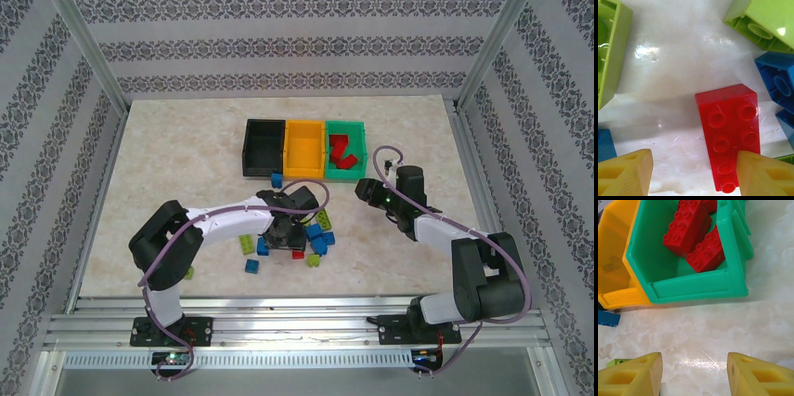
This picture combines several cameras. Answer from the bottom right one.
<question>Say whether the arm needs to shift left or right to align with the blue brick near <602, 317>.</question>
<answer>left</answer>
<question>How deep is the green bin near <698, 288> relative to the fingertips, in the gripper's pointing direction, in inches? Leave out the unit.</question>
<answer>3.2</answer>
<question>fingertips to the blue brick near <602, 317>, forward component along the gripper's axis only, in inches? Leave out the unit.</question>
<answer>6.4</answer>
